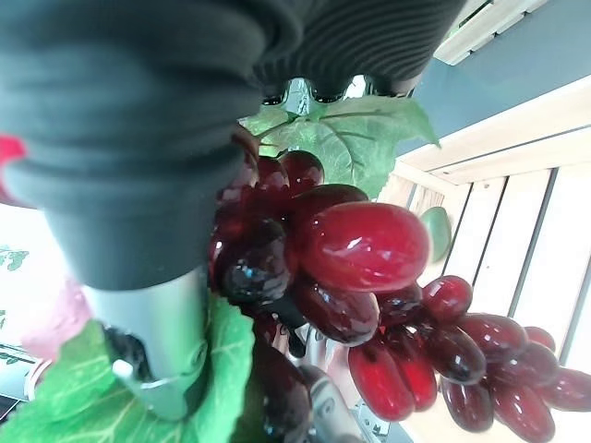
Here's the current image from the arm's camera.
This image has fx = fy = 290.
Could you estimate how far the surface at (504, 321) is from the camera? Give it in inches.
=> approx. 4.8 in
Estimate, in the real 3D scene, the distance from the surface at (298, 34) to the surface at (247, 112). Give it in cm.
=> approx. 1.9 cm
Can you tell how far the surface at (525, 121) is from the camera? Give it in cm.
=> approx. 33.4 cm
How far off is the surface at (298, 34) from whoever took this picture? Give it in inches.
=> approx. 2.4 in
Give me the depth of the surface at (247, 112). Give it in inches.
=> approx. 2.4 in
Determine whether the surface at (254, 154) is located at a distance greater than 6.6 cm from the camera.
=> yes
